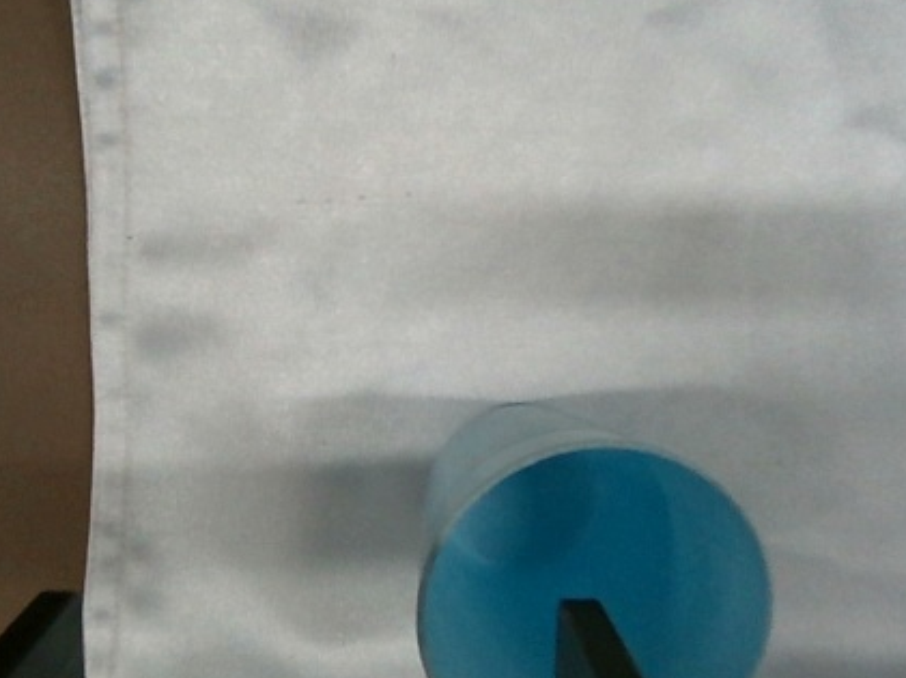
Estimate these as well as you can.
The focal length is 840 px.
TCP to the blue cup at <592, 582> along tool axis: 0.08 meters
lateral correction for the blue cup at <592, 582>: right
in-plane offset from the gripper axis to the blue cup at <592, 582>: right by 0.08 meters, down by 0.02 meters
